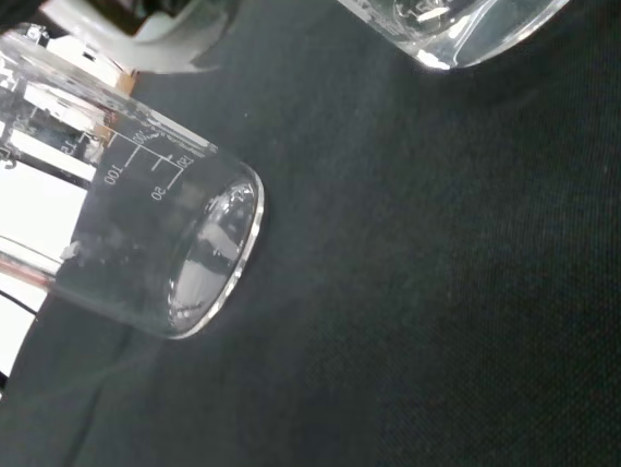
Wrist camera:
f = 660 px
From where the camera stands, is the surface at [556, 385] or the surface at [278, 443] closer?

the surface at [556, 385]

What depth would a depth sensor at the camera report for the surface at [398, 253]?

13.8 centimeters

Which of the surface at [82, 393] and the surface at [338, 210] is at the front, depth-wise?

the surface at [338, 210]

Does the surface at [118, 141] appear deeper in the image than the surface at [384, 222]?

yes

